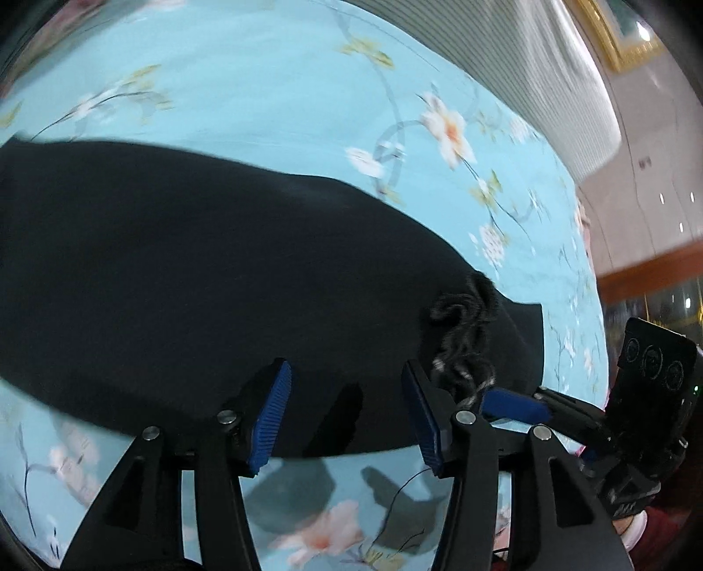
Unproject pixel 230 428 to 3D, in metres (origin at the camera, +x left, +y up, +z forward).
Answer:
(0.034, -0.039, 0.067)

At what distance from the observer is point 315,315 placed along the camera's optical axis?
146 millimetres

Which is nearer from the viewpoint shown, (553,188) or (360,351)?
(360,351)

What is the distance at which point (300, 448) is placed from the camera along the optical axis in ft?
0.44

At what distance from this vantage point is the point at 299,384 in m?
0.14

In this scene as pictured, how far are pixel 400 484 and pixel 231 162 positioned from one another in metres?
0.25

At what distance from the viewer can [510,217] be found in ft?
1.03

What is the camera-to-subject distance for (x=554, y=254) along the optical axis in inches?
14.52

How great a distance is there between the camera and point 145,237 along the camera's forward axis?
4.21 inches

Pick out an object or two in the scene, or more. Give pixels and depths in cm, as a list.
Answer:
- floral blue bedsheet [273,79]: 16.6 cm
- black pants [197,281]: 12.0 cm
- bunched hem [465,333]: 16.4 cm

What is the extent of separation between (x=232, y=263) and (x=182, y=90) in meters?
0.15

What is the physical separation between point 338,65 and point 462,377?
0.960 ft

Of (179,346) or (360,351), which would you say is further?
(360,351)

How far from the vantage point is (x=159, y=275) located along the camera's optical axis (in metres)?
0.11

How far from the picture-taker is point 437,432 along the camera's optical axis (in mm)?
70

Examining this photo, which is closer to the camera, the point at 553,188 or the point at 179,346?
the point at 179,346

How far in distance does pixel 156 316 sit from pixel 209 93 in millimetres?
168

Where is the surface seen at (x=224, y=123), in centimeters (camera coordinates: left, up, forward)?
(8.7, 12.2, 14.8)
